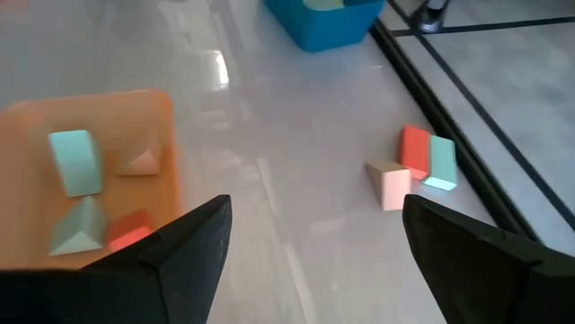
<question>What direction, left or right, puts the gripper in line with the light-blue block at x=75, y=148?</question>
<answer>left</answer>
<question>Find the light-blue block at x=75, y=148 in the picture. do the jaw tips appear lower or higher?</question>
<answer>lower</answer>
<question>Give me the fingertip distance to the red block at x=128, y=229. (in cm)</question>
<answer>18</answer>
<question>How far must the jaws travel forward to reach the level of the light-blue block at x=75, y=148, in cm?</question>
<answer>14</answer>
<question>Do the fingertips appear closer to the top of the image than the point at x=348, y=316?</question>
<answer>yes</answer>
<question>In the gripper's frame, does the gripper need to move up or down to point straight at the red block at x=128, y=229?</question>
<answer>down</answer>
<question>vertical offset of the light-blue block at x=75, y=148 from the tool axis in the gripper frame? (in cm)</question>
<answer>2 down</answer>
